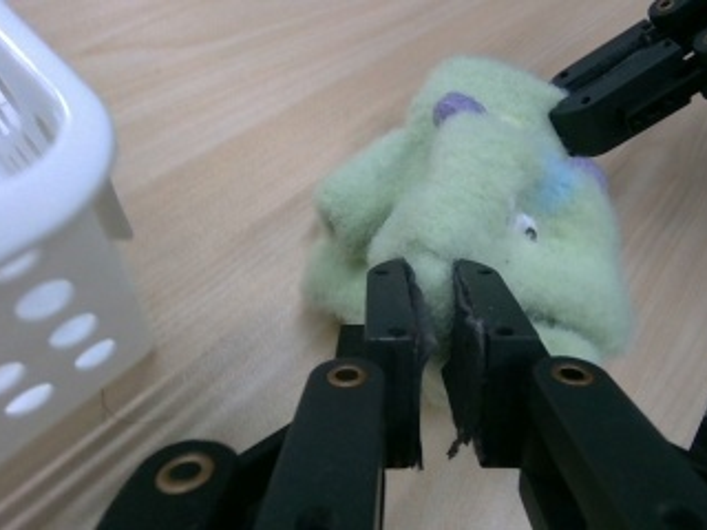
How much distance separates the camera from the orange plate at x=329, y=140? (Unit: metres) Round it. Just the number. not in frame
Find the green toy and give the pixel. x=476, y=208
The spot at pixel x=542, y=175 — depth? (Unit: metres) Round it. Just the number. 0.13
